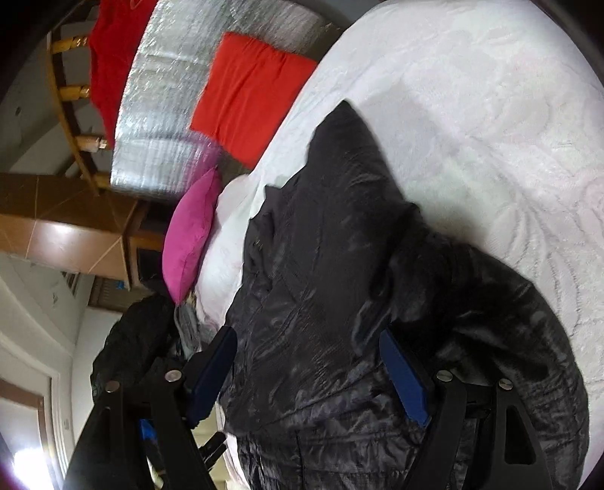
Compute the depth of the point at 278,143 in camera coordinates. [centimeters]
about 47.6 cm
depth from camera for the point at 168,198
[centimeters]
about 93.7 cm
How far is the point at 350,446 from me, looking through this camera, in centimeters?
about 14.9 cm
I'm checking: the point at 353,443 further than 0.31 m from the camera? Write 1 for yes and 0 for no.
0
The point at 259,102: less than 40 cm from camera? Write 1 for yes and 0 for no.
0
